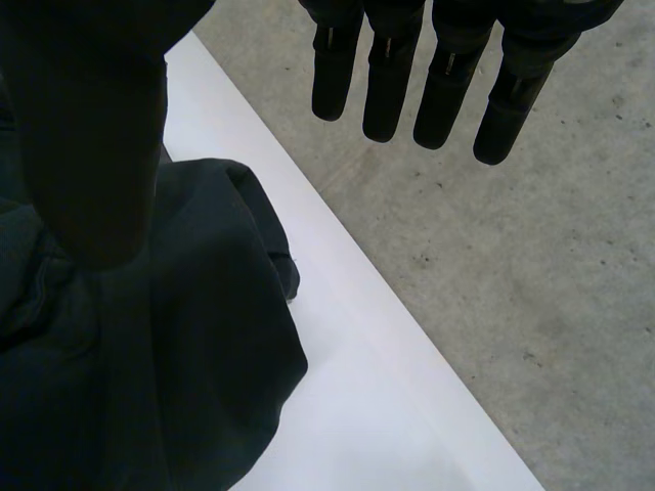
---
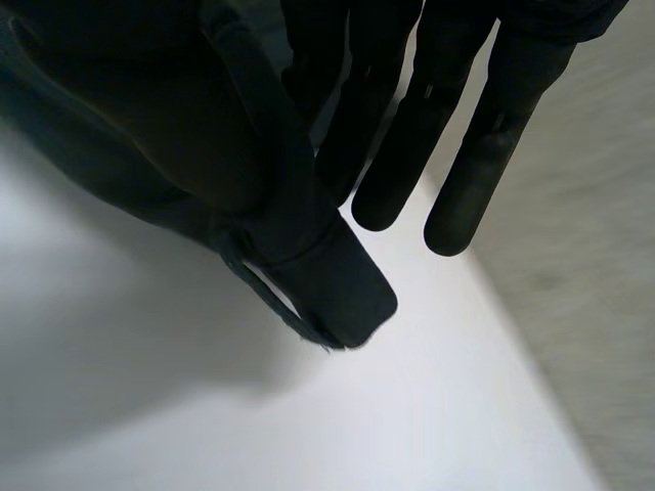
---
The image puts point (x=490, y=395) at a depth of 39.0 centimeters.
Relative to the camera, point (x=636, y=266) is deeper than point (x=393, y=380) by 17.2 centimeters.
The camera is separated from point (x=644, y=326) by 47.0 centimeters.
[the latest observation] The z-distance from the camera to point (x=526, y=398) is 45.0 centimeters.
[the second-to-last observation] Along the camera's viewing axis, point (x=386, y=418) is 44.4 centimeters out.
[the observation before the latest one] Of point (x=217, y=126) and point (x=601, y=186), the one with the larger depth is point (x=217, y=126).
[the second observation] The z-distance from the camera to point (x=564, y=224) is 52.0 centimeters.
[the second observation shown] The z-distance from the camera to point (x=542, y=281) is 53.6 centimeters.
